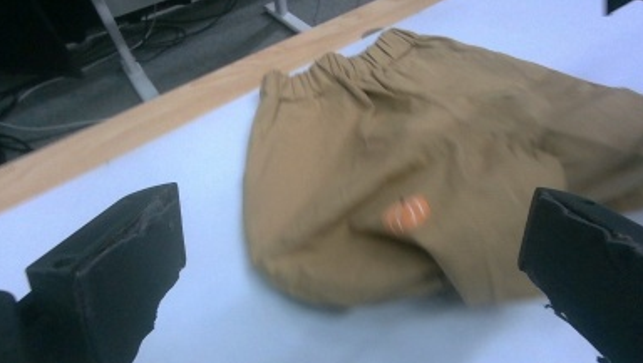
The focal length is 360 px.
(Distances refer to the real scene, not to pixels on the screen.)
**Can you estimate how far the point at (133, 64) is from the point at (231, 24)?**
Around 52.3 cm

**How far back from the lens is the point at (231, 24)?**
Around 179.5 cm

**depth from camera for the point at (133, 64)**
Around 153.2 cm

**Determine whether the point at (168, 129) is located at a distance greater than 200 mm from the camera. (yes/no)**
Yes

